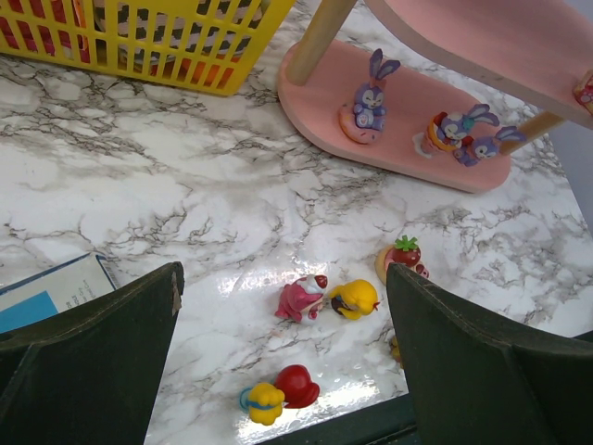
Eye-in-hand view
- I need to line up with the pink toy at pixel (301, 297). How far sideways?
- Something like 0.9 centimeters right.
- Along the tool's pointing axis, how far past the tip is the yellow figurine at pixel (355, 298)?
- About 9.4 centimeters, forward only.
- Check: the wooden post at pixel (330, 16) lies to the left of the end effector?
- No.
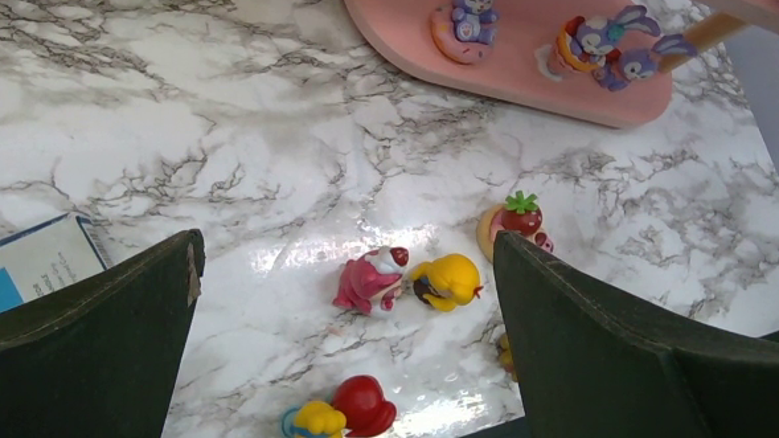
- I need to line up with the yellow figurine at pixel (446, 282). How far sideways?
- Something like 6.0 centimeters right.
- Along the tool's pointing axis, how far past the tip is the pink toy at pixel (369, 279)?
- About 8.2 centimeters, forward only.
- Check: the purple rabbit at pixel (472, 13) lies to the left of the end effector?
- No.
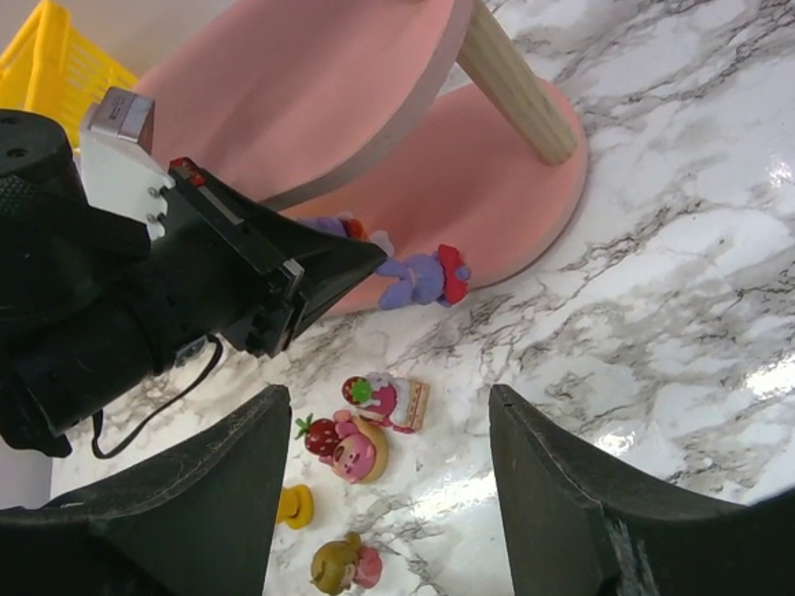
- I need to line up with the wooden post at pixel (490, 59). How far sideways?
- Something like 5.3 centimeters right.
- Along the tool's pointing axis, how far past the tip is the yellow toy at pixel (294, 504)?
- About 10.7 centimeters, forward only.
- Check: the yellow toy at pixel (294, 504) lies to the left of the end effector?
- Yes.
